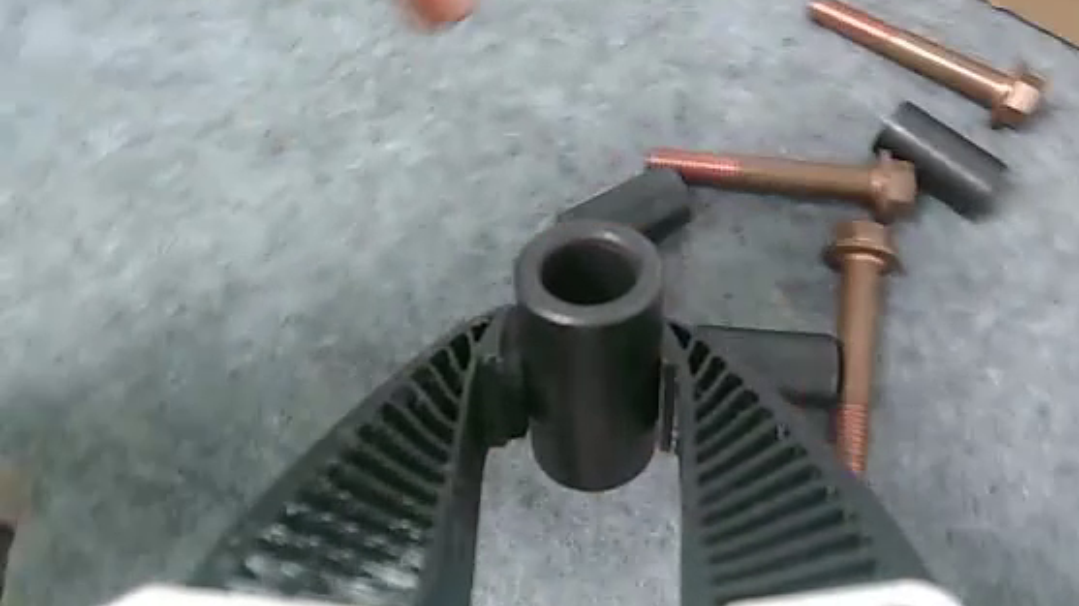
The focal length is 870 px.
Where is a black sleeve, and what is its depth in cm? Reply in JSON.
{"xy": [585, 376], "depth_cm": 11.4}
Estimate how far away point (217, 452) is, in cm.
21.3
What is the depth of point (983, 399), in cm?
22.3
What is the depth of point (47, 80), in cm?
27.2
